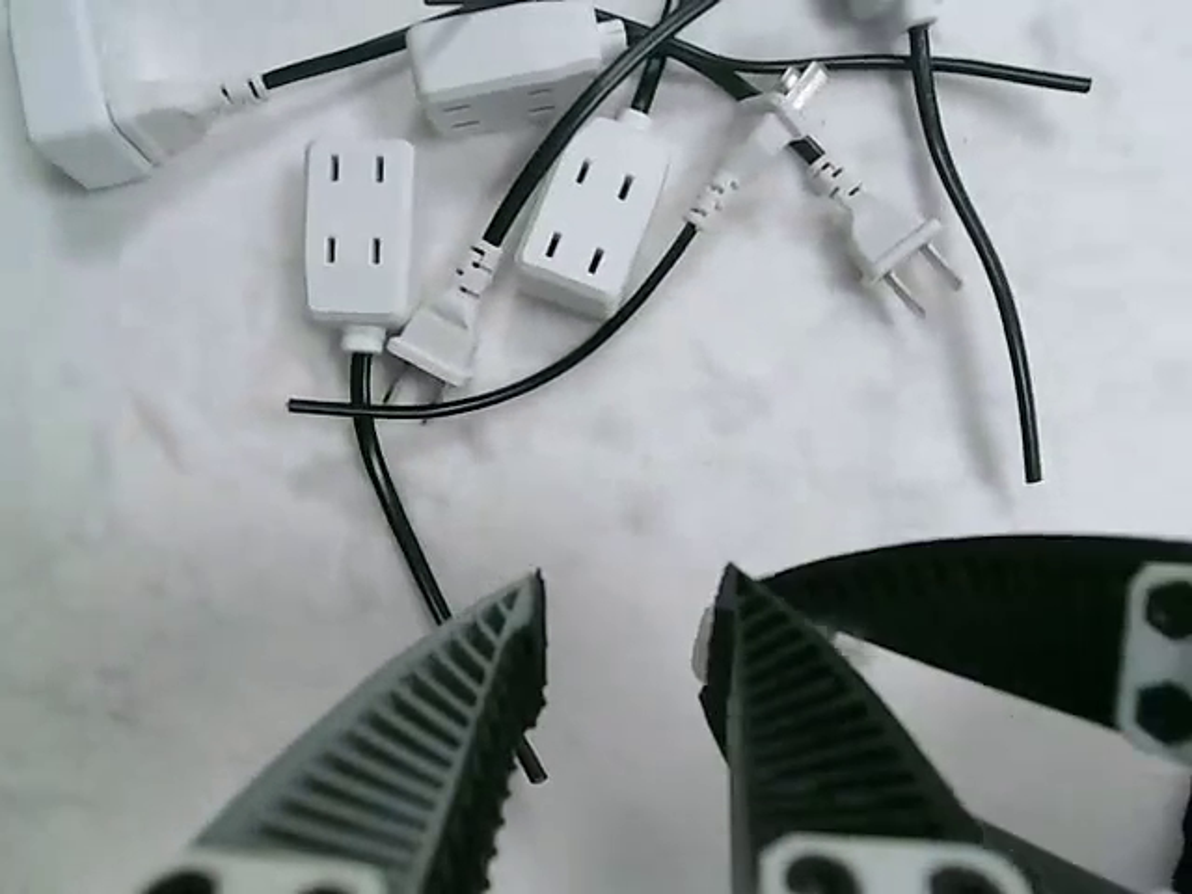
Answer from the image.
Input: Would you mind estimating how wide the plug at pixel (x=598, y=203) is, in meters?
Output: 0.029 meters
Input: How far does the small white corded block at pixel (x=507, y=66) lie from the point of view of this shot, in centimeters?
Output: 21.6 centimeters
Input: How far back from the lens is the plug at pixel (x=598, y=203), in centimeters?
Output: 22.2 centimeters
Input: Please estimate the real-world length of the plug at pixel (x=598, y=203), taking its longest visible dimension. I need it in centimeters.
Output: 5.8 centimeters
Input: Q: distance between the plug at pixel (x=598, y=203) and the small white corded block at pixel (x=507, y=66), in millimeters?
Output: 41 millimeters
